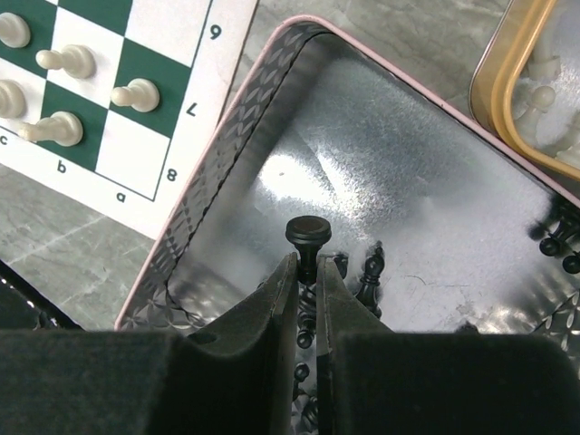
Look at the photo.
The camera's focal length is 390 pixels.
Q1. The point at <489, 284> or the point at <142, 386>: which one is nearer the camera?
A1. the point at <142, 386>

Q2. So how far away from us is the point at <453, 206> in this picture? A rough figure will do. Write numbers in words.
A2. eighteen centimetres

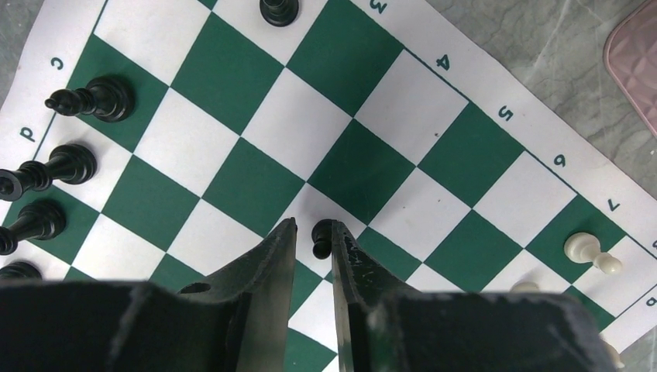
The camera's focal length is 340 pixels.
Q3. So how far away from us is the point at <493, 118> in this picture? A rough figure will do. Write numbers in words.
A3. fifteen centimetres

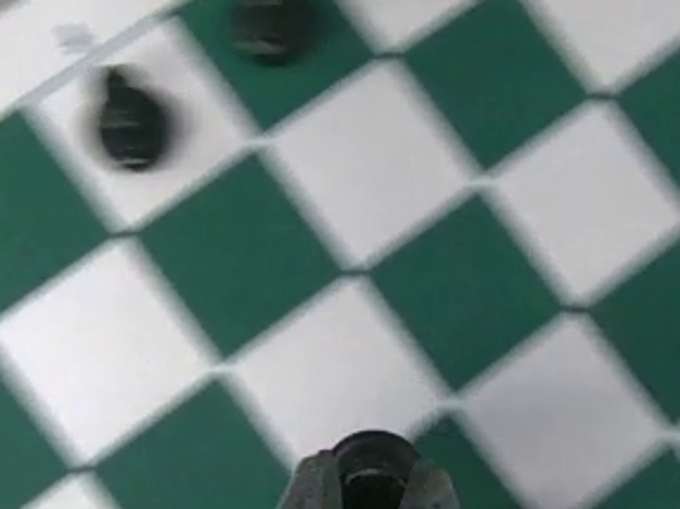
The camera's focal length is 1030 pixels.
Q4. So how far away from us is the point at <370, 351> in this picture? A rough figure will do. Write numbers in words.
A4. twenty-three centimetres

